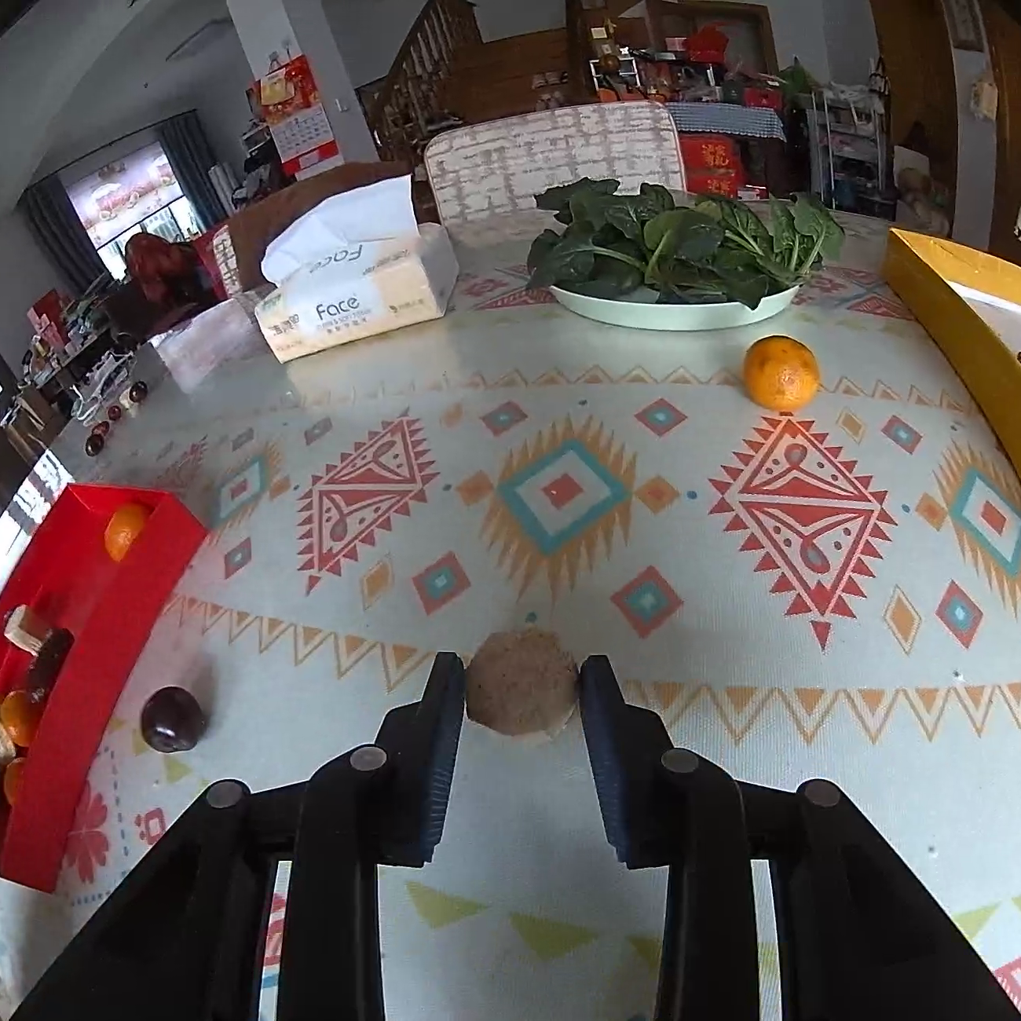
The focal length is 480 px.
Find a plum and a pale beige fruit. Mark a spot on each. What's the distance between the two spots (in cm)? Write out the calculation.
Plum: at (173, 719), depth ≈ 13.4 cm
Pale beige fruit: at (522, 689), depth ≈ 11.6 cm
Difference across the image ≈ 13.0 cm
Depth difference = 13.4 - 11.6 = 1.8 cm
Straight-line distance = √(difference across the image² + depth difference²) = √(13.0² + 1.8²) = 13.1 cm
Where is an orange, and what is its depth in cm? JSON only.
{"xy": [781, 371], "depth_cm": 16.2}
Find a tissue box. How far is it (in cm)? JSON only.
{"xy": [360, 283], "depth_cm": 27.8}
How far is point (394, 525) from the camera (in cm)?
19.3
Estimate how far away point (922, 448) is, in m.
0.152
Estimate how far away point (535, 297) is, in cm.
29.8
